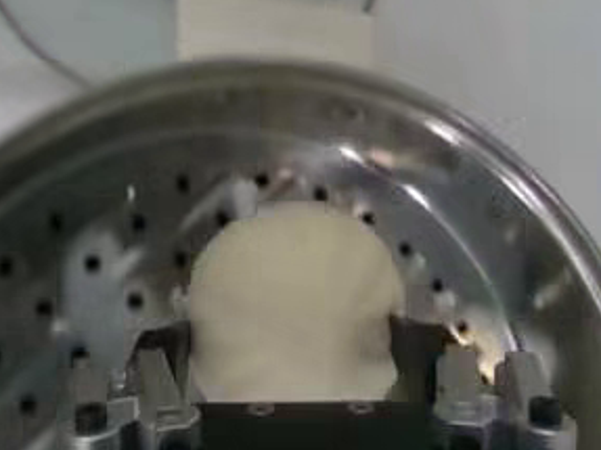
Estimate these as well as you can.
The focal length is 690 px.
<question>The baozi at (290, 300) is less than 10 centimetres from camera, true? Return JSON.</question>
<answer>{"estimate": false}</answer>
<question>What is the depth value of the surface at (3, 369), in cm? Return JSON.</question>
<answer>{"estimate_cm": 26}</answer>
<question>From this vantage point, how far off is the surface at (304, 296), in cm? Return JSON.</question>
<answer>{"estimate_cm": 24}</answer>
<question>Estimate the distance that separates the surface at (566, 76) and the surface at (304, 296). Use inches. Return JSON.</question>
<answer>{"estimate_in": 16}</answer>
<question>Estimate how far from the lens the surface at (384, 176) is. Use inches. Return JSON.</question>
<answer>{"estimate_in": 11}</answer>
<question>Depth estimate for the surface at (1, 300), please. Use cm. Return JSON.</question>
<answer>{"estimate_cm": 26}</answer>
